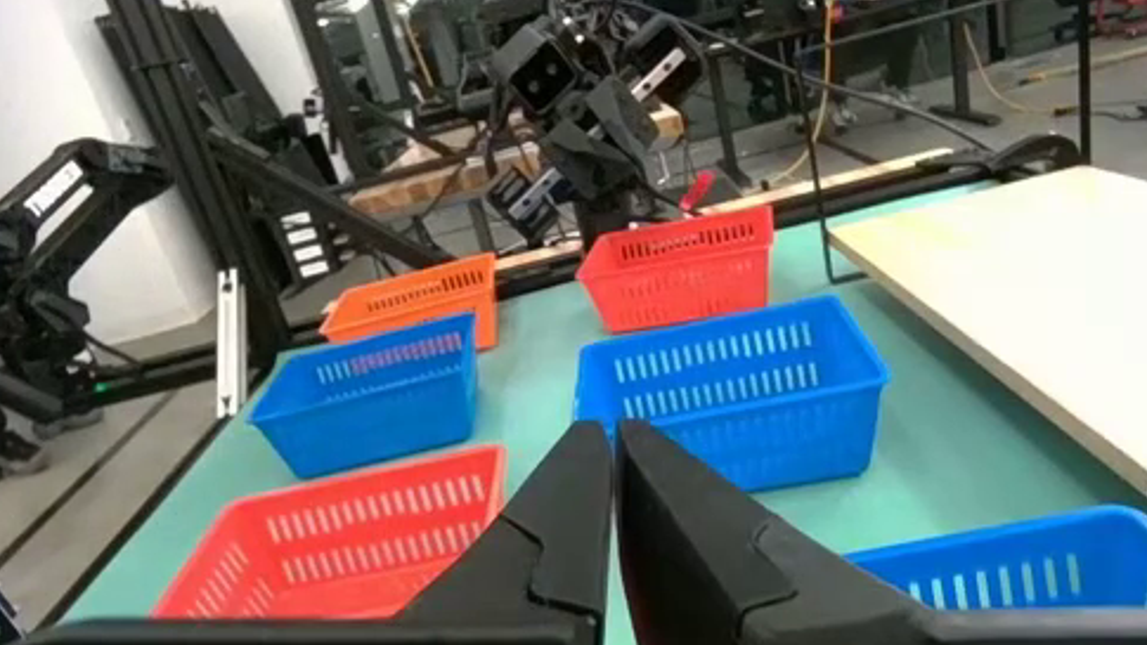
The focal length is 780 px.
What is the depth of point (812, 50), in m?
3.27
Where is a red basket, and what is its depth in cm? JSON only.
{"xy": [679, 272], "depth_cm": 56.3}
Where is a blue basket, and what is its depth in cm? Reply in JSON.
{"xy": [370, 402], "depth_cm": 48.4}
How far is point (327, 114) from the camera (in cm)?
208.1
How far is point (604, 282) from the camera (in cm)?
57.2
